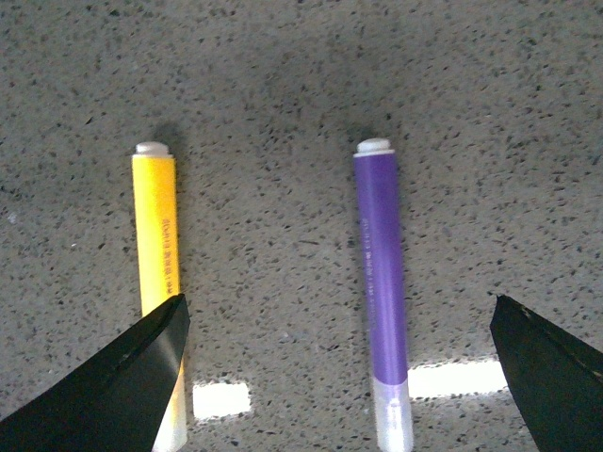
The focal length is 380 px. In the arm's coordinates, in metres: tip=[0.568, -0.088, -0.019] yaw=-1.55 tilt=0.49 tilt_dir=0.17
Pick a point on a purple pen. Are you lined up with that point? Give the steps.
Purple pen: pixel (381, 282)
Where the gripper would land: (331, 278)
Offset right in the picture: about 0.019 m
Offset up in the picture: about 0.001 m
Picture right, in the arm's axes = (cos(yaw), sin(yaw)) = (cos(-1.55), sin(-1.55)) = (0.021, -1.000)
Picture up, in the arm's axes = (-sin(yaw), cos(yaw)) = (1.000, 0.021)
Move = offset right * picture right + offset up * picture up = 0.019 * (0.021, -1.000) + 0.001 * (1.000, 0.021) = (0.001, -0.019) m
Goal = tip + move = (0.568, -0.088) + (0.001, -0.019) = (0.569, -0.107) m
Distance to move = sqrt(0.001^2 + (-0.019)^2) = 0.019 m
Lined up (within 0.02 m)? 0.019 < 0.02, so yes
